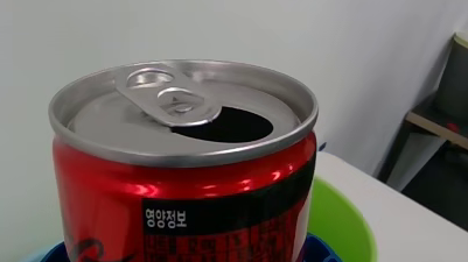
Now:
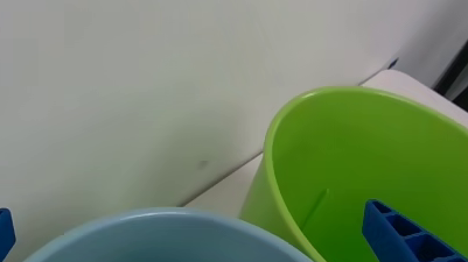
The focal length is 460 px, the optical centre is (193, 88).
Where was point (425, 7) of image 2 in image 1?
[340, 98]
